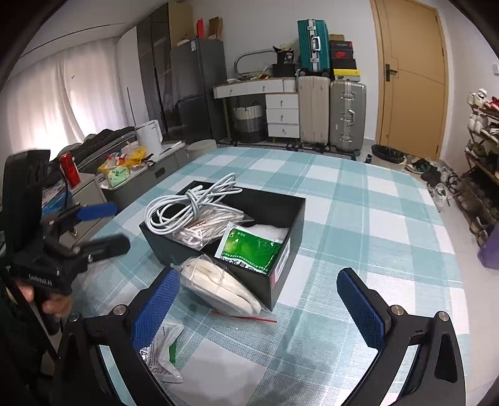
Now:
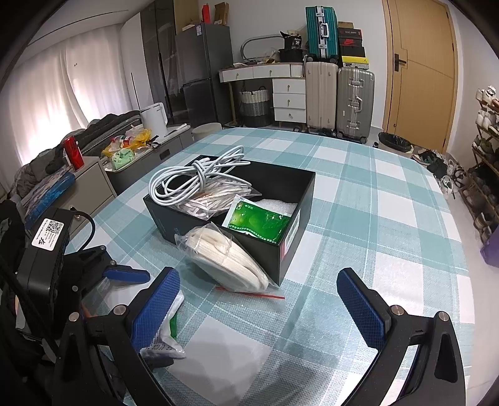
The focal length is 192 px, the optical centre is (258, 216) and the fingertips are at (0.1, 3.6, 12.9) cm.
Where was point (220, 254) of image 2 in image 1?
[214, 284]
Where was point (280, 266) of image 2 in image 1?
[271, 293]
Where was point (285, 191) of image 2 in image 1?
[276, 215]
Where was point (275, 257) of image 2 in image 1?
[266, 286]
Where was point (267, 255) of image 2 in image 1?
[258, 284]
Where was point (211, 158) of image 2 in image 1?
[204, 186]
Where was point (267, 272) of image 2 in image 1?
[259, 298]
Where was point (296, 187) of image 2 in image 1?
[287, 212]
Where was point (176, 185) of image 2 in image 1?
[170, 214]
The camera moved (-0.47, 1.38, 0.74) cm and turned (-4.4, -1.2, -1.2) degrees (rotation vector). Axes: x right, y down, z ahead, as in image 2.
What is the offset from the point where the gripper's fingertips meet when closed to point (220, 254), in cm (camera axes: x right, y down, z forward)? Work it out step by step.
Same point in image 1: (214, 284)
Lens distortion: too large to triangulate
Depth by eye ≈ 14.2 cm
Right of the camera = (x - centre x) * depth / focal length = (220 - 258) * 14.2 / 192 = -2.8 cm
Down from the camera = (y - centre y) * depth / focal length = (254 - 216) * 14.2 / 192 = 2.8 cm
From the fingertips = (right, down, depth) - fingertips = (-2.8, 2.8, 14.2) - (0.1, 3.6, 12.9) = (-2.9, -0.8, 1.3) cm
If I closed now, would that point be between the fingertips? maybe
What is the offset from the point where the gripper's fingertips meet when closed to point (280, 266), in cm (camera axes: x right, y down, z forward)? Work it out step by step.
Same point in image 1: (271, 293)
Lens distortion: too large to triangulate
Depth by eye ≈ 16.3 cm
Right of the camera ≈ 1.9 cm
Down from the camera ≈ 4.4 cm
From the fingertips = (right, down, depth) - fingertips = (1.9, 4.4, 16.3) - (0.1, 3.6, 12.9) = (1.8, 0.8, 3.4) cm
If I closed now, would that point be between the fingertips? no
